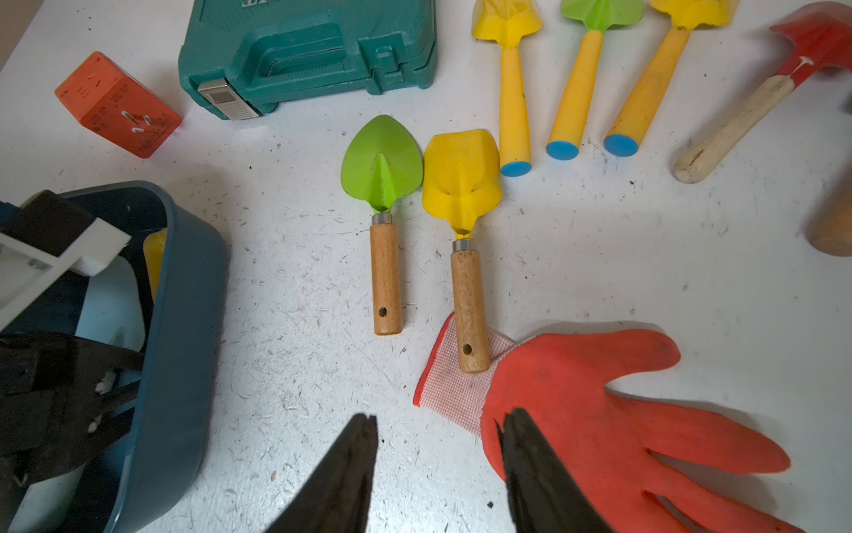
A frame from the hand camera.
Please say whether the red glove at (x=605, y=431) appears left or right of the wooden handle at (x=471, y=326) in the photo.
Right
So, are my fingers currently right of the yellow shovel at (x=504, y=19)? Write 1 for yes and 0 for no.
0
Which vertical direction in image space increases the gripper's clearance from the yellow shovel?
Down
